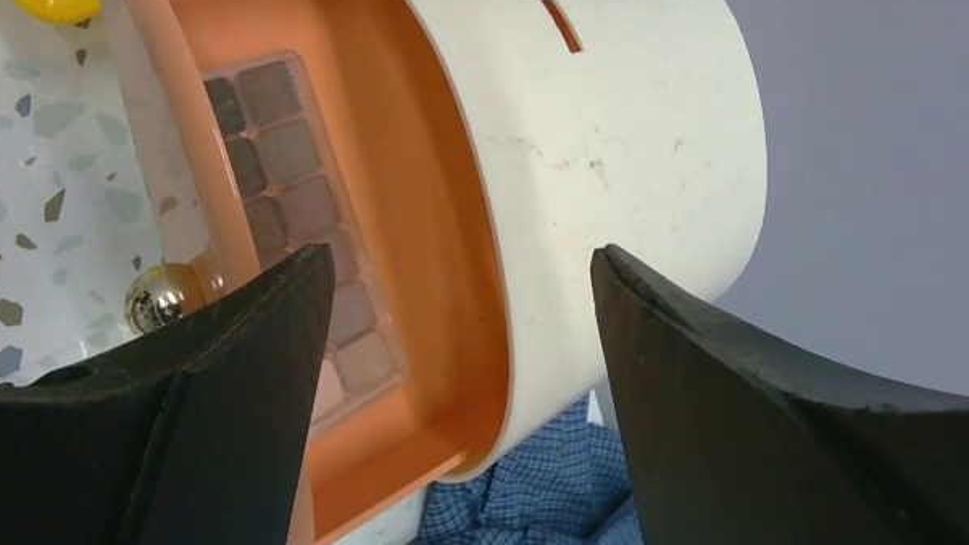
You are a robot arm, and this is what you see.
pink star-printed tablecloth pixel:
Not found.
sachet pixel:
Not visible.
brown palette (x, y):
(284, 187)
